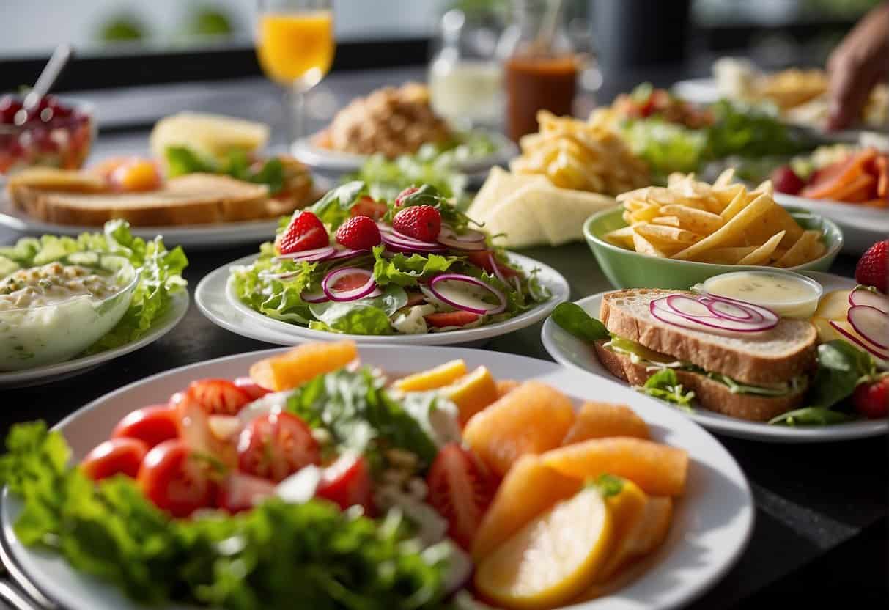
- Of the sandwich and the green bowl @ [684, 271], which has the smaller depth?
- The sandwich
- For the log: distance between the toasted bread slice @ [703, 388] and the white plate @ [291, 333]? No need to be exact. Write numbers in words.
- Two hundred forty-one millimetres
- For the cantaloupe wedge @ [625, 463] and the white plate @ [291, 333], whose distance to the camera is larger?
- The white plate
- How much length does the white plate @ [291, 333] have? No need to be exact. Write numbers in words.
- Two hundred twenty millimetres
